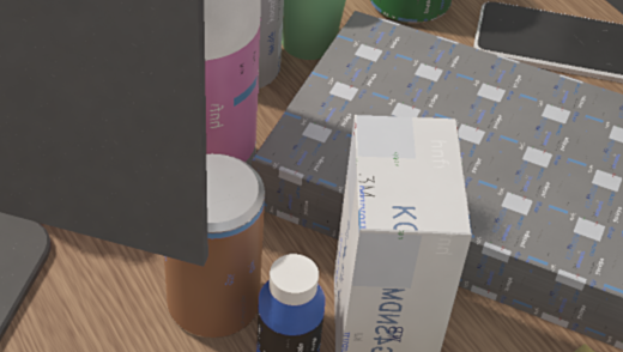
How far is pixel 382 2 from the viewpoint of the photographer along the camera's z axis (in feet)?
3.168

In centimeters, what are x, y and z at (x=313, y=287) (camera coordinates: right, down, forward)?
(0.1, 6.9, 65.5)

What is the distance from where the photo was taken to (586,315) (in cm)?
73.6

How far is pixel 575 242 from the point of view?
738 mm

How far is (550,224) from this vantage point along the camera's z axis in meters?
0.748

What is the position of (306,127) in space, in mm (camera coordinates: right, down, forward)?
(-4, -37, 799)

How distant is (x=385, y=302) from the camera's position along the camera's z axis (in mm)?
639

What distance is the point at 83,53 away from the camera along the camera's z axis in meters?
0.510

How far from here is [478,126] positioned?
31.93 inches

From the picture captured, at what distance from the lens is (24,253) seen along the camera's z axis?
0.755 m

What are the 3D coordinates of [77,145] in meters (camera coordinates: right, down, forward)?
(-0.126, -0.016, 0.562)

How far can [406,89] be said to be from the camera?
2.739 ft
